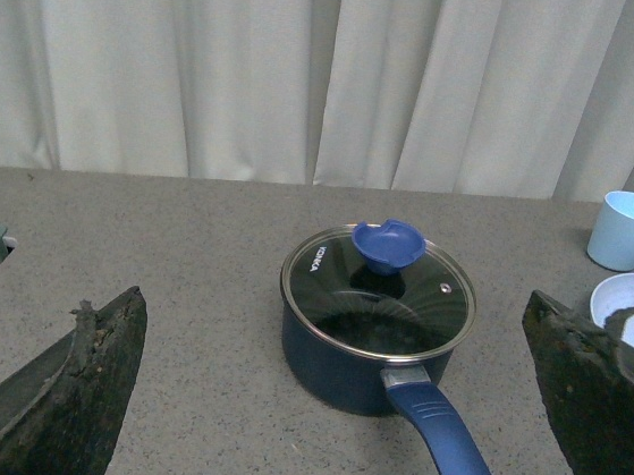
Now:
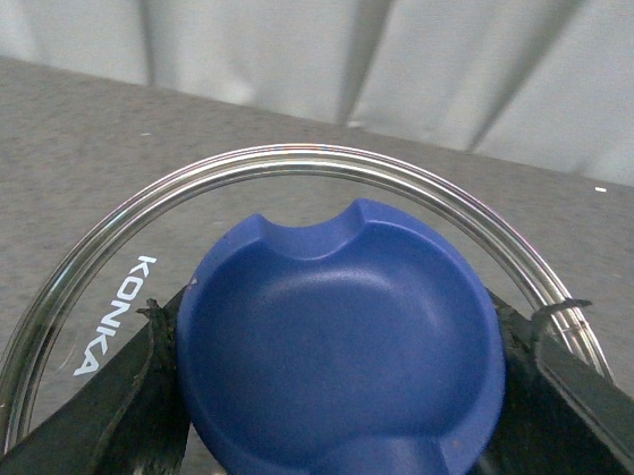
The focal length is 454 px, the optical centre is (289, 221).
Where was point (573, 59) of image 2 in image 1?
[425, 125]
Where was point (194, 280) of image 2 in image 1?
moved
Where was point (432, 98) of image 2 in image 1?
[358, 158]
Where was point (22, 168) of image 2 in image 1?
[126, 224]
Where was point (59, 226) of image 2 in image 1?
[158, 247]
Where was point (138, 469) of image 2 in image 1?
on the gripper
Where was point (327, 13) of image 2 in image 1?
[291, 119]
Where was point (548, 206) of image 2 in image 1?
[440, 210]
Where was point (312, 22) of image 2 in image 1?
[283, 125]
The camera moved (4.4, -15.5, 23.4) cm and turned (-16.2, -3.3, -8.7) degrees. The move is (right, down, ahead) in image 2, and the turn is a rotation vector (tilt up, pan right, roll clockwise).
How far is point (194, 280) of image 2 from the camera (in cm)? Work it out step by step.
Same point in image 1: it moved, so can't triangulate
Estimated depth: about 8.4 cm
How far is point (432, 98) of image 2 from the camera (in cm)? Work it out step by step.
Same point in image 1: (358, 158)
Lens distortion: small
Without the rotation = (358, 158) rotated by (16.2, 3.3, 8.7) degrees = (412, 32)
Parallax in y = 32 - 98 = -66 px
Pixels from centre = 32 - 221 = -189 px
Depth = (focal length * move down - pixels from centre * move ahead) / parallax = (454 * (-15.5) - (-189) * 23.4) / (-66) = (-7037 - (-4422.6)) / (-66) = -2614.4 / (-66) = 39.6 cm
